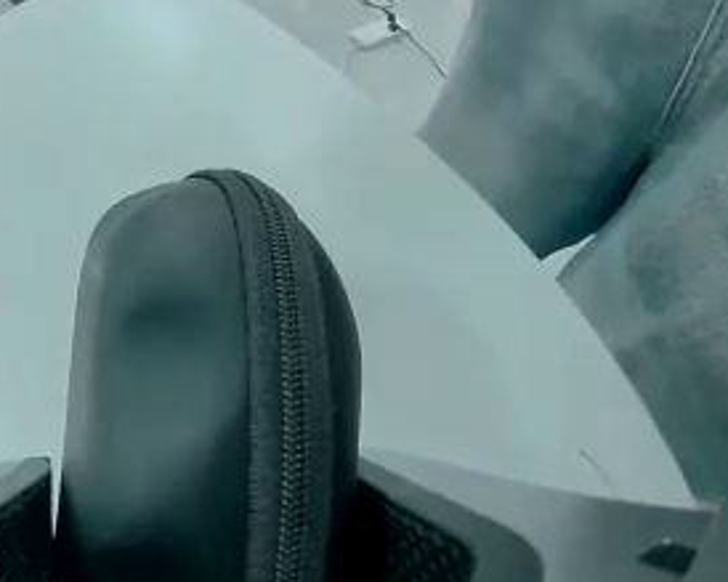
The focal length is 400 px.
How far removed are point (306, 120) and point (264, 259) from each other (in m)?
0.134

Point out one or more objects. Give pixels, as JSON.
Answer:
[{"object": "black glasses case", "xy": [200, 495]}]

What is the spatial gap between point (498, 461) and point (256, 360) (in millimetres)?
121

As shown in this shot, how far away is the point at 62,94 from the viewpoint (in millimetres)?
164

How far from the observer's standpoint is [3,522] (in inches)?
2.19

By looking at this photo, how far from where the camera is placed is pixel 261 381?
0.247 feet

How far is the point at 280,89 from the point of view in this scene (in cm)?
19.8

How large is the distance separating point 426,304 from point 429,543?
103mm

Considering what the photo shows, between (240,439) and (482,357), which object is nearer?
(240,439)

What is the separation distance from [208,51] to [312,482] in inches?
8.91

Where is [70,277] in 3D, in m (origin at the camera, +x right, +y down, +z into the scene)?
(-0.117, -0.004, 0.133)

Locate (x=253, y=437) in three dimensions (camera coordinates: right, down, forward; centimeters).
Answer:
(-1.9, 2.8, 7.2)

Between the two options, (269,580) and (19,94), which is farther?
(19,94)

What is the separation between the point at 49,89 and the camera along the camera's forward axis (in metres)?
0.164

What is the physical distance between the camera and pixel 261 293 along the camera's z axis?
81mm

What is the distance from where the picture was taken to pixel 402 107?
4.481 ft

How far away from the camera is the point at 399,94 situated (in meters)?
1.391

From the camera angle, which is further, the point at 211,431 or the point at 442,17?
the point at 442,17
